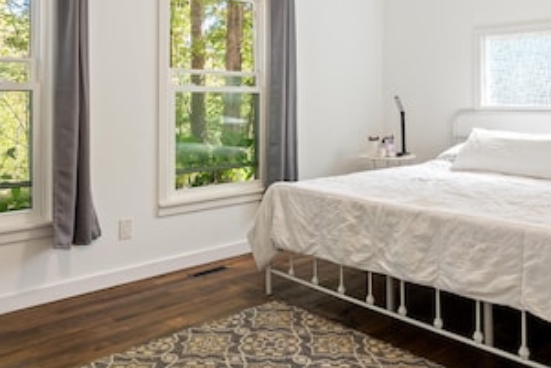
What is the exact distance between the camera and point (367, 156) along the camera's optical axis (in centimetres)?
462

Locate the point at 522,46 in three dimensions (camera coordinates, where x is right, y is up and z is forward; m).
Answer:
(1.94, 1.08, 4.10)

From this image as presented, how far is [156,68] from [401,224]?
1.99m

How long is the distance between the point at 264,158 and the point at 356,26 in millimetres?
1562

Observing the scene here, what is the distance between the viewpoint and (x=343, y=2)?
4683mm

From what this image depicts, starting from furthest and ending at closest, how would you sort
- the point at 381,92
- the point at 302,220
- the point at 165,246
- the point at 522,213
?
the point at 381,92
the point at 165,246
the point at 302,220
the point at 522,213

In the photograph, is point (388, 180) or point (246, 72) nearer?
point (388, 180)

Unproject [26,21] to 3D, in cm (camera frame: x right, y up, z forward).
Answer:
(-144, 96, 320)

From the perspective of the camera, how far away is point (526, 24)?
3994mm

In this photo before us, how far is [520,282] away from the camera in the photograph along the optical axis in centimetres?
210

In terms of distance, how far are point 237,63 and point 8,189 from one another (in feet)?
5.77

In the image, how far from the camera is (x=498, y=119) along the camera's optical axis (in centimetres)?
425

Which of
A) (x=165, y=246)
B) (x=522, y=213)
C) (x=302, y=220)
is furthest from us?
(x=165, y=246)

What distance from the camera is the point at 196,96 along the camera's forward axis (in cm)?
393

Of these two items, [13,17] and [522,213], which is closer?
[522,213]

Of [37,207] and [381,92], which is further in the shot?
[381,92]

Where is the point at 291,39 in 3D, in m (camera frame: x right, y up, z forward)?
(0.13, 1.12, 4.14)

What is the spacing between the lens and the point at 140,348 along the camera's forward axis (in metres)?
2.72

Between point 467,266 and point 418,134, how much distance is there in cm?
274

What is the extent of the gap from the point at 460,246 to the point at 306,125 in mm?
2437

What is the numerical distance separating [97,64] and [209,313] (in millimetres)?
1614

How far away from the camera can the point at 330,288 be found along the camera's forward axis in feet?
11.2

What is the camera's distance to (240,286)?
3.55 metres
